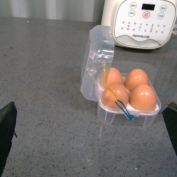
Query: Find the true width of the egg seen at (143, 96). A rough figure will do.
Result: 4 cm
